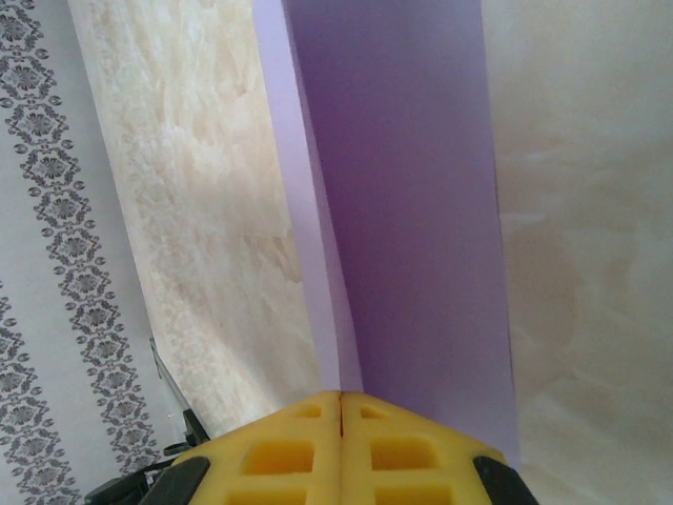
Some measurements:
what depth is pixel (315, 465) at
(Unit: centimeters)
6.2
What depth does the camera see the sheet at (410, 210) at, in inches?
4.5
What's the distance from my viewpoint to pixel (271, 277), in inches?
8.2
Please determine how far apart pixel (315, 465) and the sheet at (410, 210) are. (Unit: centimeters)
7.2
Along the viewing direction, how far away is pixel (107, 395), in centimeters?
69.4
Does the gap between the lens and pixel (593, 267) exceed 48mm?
Yes.
